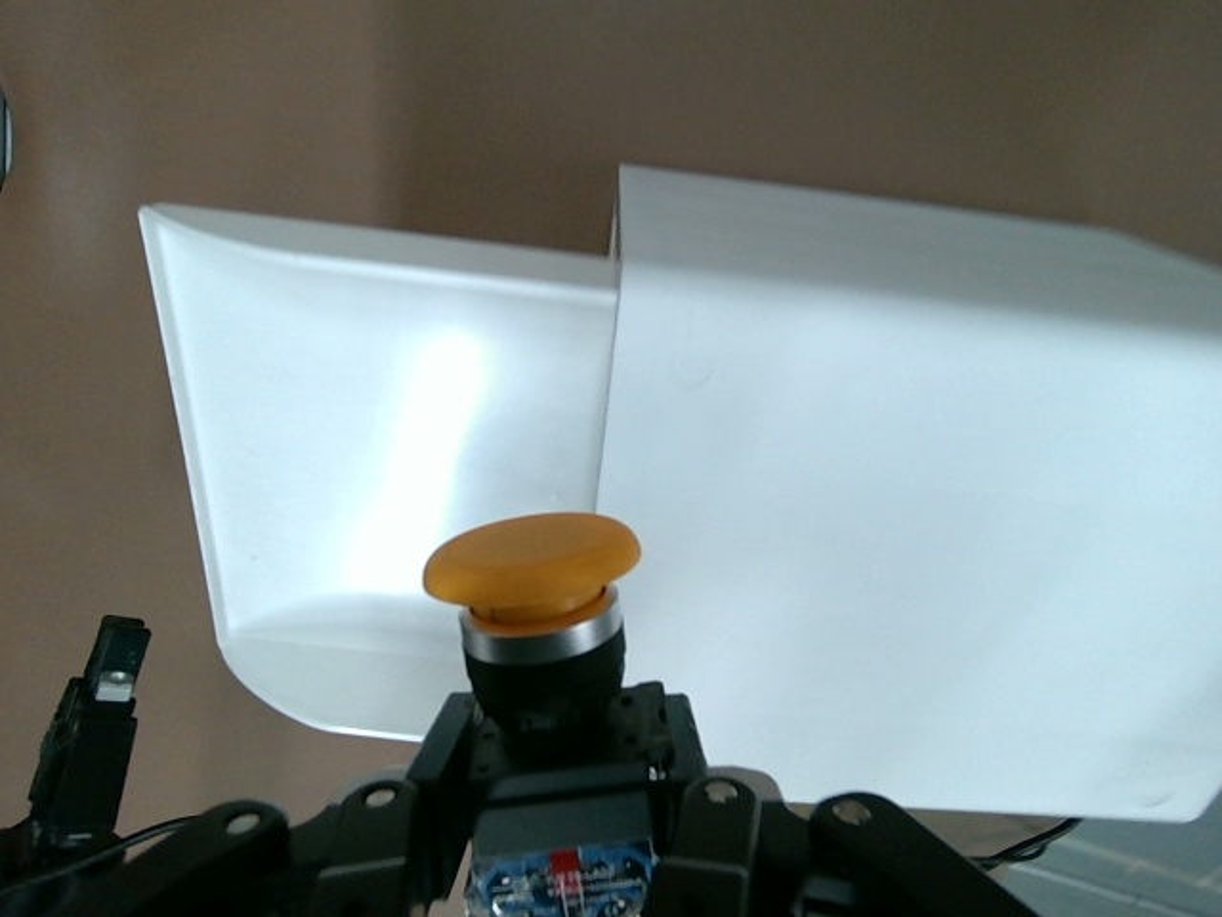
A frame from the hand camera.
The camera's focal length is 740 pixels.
- Roughly how long would you say the yellow button located at (524, 572) is in centimetres? A rough figure will do. Tell me briefly.
- 4 centimeters, roughly.
